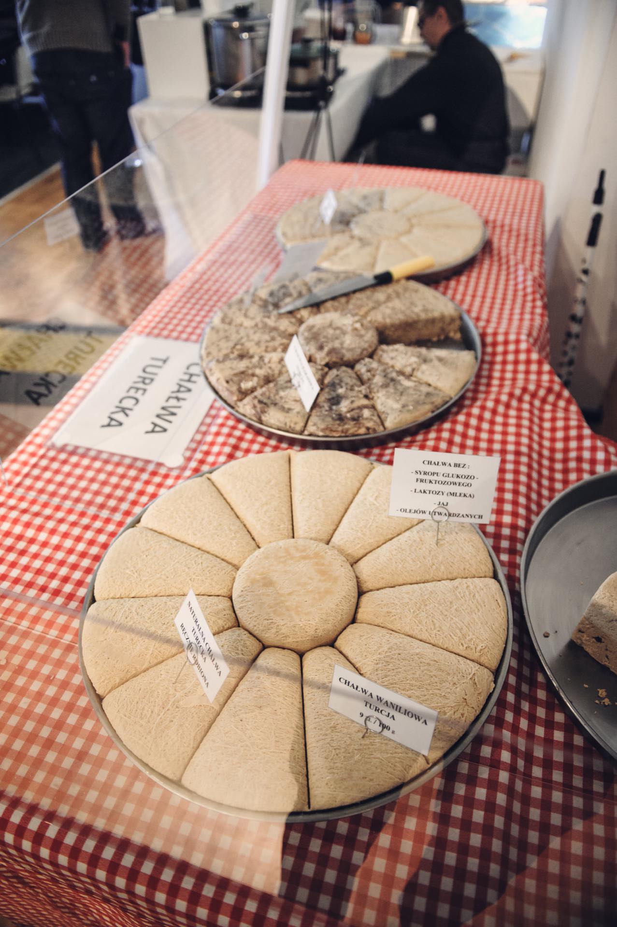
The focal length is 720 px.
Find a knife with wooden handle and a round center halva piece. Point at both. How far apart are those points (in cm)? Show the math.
Knife with wooden handle: at (362, 284), depth ≈ 131.7 cm
Round center halva piece: at (295, 594), depth ≈ 80.8 cm
Offset in the image plane ≈ 48.9 cm
Depth offset = 131.7 − 80.8 = 50.9 cm
Total distance = √(offset in the image plane² + depth offset²) = √(48.9² + 50.9²) = 70.6 cm
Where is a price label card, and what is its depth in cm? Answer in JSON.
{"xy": [143, 403], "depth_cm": 118.3}
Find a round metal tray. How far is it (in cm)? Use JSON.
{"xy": [319, 812], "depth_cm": 67.8}
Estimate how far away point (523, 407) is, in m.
1.185
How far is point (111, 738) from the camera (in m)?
0.733
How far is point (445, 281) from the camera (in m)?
1.488
